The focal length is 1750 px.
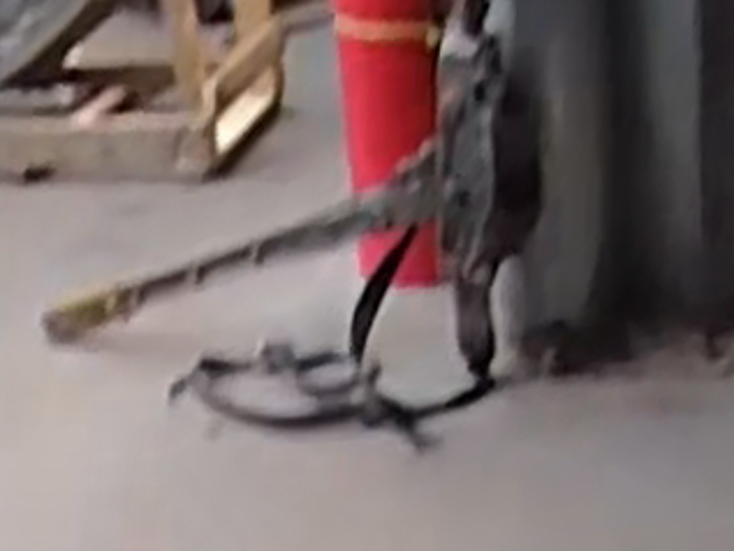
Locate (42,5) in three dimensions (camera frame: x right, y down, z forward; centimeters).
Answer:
(-39.0, -32.7, 216.5)

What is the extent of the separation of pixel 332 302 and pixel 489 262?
0.244 metres

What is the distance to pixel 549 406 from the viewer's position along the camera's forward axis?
1.492 m

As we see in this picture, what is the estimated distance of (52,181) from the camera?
2083 mm

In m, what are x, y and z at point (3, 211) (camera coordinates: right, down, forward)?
(-0.399, -0.070, 1.980)

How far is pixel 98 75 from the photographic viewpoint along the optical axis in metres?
2.328

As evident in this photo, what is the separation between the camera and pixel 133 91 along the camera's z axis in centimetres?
230.9

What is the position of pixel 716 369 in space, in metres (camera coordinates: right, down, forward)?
(0.307, 0.082, 1.520)

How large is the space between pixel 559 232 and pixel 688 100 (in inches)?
6.71

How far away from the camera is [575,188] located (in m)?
1.500

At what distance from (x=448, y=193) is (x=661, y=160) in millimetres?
212

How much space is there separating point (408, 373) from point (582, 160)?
9.40 inches

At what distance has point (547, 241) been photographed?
1502 millimetres

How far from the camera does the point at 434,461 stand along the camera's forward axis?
1432 mm

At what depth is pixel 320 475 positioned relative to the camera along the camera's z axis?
1.411m

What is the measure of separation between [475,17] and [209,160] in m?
0.757

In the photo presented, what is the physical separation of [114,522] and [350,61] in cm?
52.0

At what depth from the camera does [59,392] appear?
1585 millimetres
